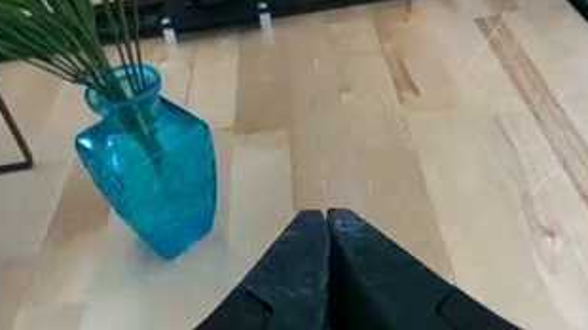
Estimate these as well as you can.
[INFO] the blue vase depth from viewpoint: 359 mm.
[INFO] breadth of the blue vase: 73 mm.
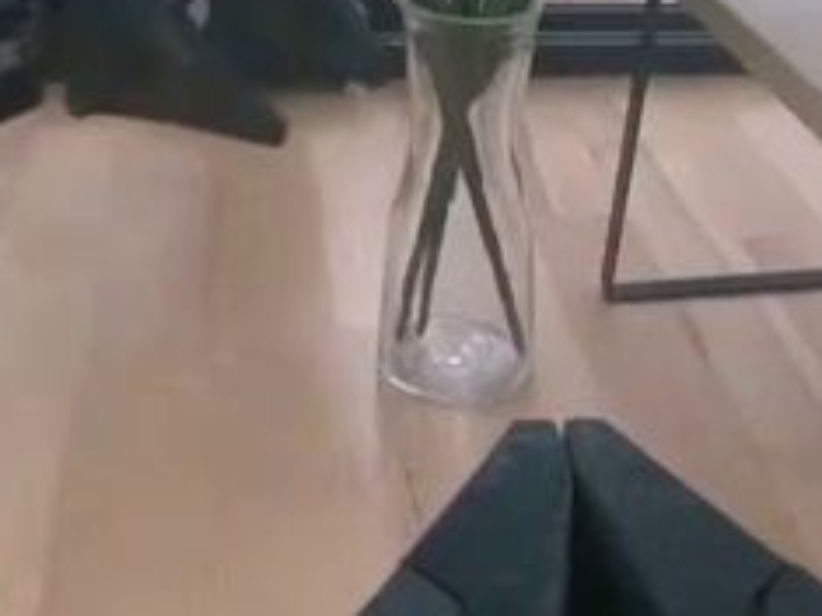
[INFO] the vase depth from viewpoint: 387 mm.
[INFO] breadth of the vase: 44 mm.
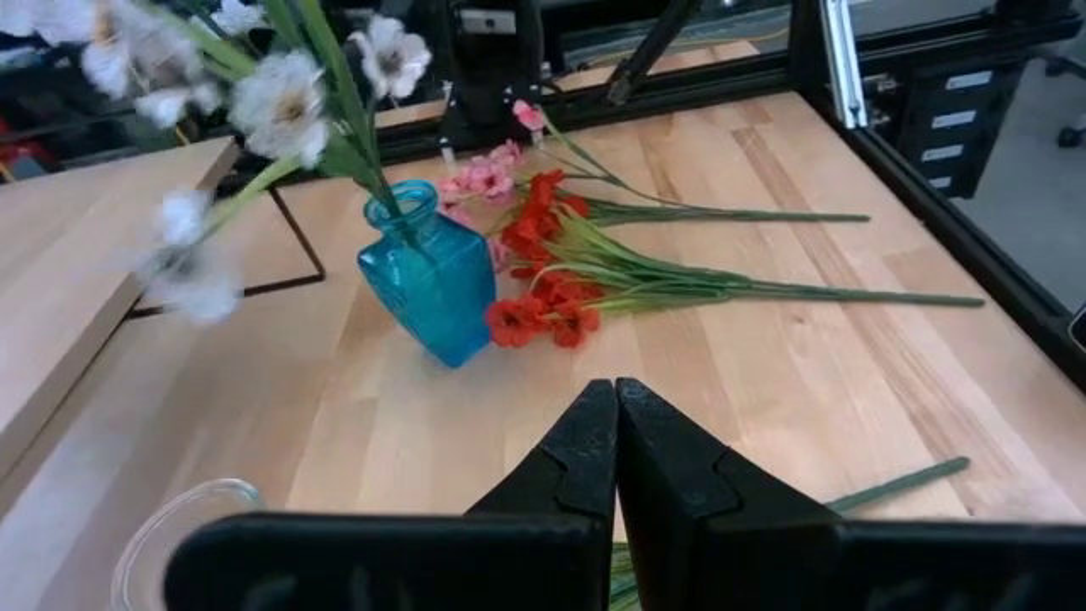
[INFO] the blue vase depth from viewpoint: 341 mm.
